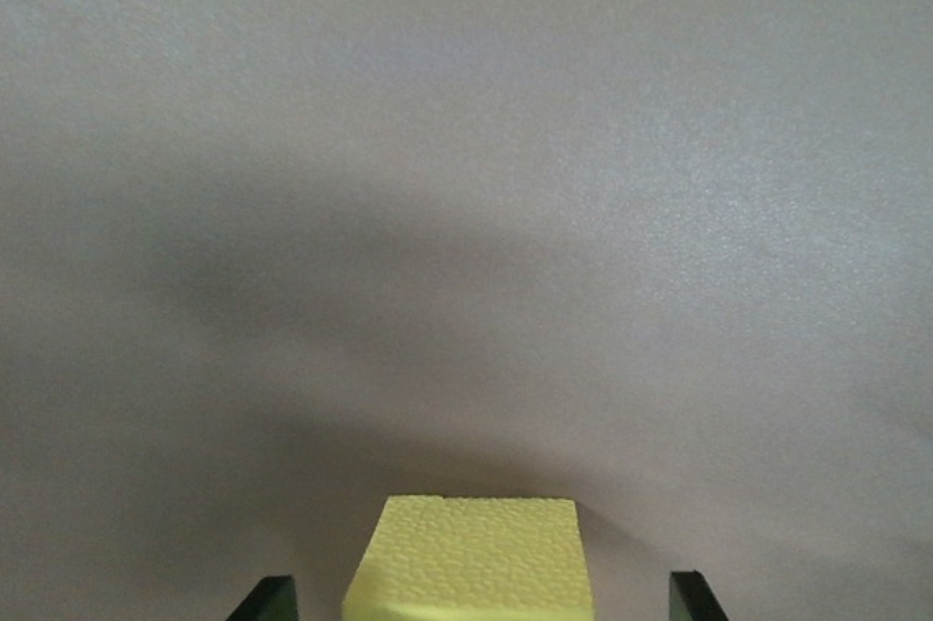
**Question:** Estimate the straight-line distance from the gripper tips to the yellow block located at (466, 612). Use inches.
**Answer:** around 0.7 inches

